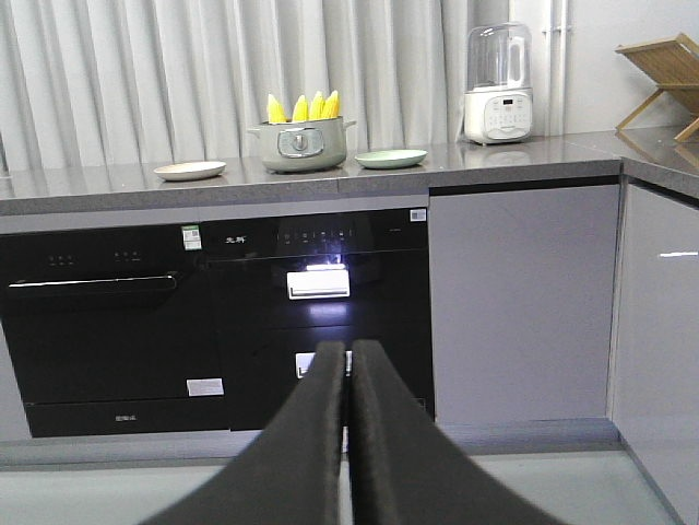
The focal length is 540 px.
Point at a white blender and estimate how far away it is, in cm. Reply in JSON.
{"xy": [496, 88], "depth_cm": 170.5}
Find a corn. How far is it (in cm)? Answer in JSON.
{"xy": [303, 106], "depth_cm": 158.2}
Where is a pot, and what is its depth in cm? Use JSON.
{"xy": [300, 143], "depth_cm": 139.7}
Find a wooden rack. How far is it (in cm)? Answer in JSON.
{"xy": [660, 67], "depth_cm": 162.5}
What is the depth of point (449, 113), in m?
1.905
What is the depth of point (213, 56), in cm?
188.1
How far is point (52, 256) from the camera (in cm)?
143.5
